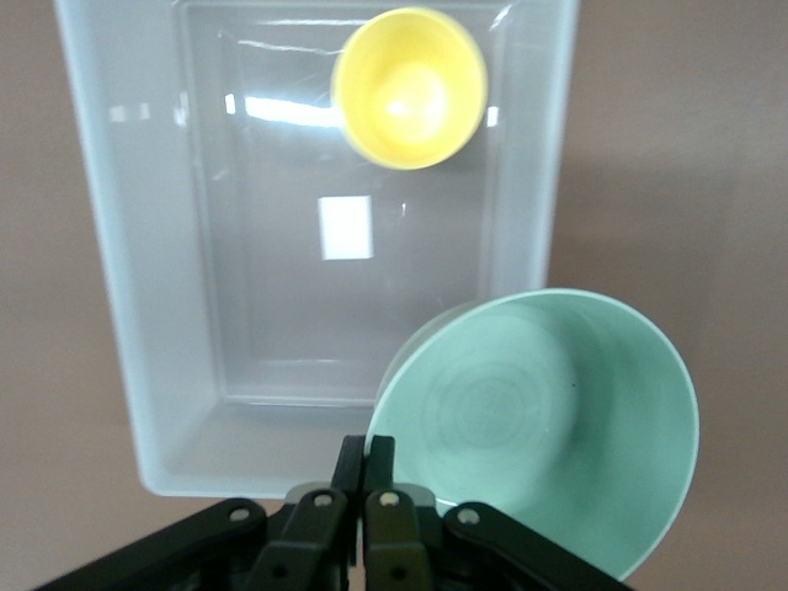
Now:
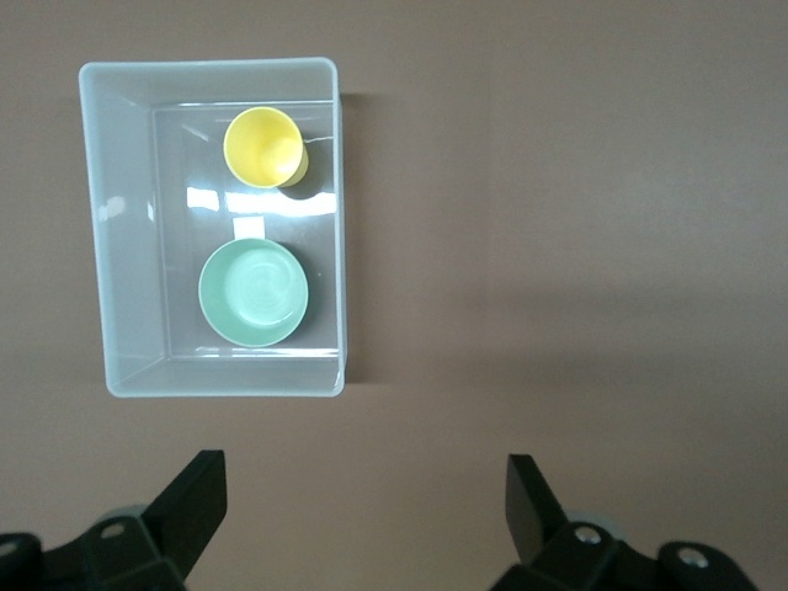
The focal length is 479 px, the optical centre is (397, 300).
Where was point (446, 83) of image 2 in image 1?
out of view
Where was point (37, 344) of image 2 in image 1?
[27, 372]
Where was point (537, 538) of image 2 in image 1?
on the gripper
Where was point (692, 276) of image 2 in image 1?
out of view
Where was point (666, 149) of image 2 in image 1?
out of view
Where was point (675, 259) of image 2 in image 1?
out of view
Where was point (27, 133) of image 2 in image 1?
out of view
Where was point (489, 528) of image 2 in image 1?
out of view
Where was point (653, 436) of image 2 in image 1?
out of view
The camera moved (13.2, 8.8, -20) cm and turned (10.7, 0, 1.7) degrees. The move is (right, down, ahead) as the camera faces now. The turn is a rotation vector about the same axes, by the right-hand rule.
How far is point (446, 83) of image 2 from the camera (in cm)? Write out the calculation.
Same point in image 1: out of view, so can't triangulate
Estimated depth ~ 52.8 cm
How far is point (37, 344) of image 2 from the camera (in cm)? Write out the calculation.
Same point in image 1: (27, 372)
Lens distortion: small
With the camera's turn undone = (27, 372) rotated by (-10.7, 0, -1.7) degrees = (12, 479)
Disparity in y = 479 - 344 = 135 px
Pixels from centre = 479 - 300 = 179 px
Depth = (focal length * move down - pixels from centre * move ahead) / disparity = (479 * 8.8 - 179 * (-20)) / 135 = (4215.2 - (-3580)) / 135 = 7795.2 / 135 = 57.7 cm
